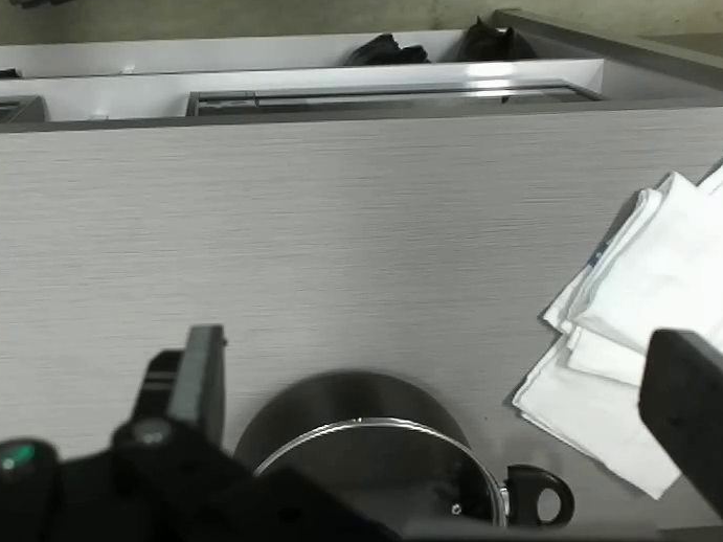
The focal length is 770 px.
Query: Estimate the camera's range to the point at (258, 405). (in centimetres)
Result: 75.8 cm.
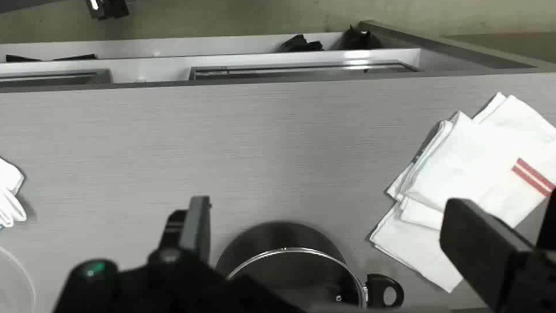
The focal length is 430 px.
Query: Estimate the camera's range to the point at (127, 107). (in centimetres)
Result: 64.1 cm.
